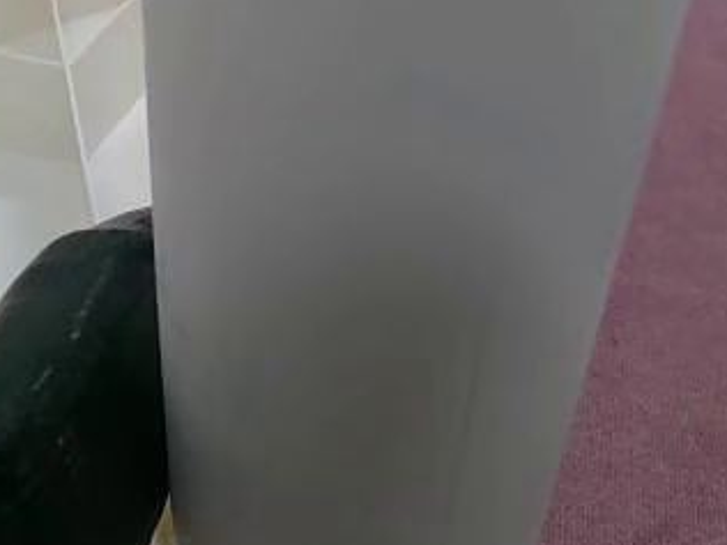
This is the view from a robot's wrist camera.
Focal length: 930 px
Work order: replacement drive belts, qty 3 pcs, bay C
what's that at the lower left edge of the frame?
It's a dark, rounded object, nearly black, with a few light scuffs.
Distance, the point at [171, 235] to the point @ [412, 83]? Measure in metres.
About 0.023 meters.
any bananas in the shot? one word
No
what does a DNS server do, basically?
Translates domain names to IP addresses
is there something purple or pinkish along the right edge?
Yes, there is.
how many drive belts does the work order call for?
It calls for 3 pcs.
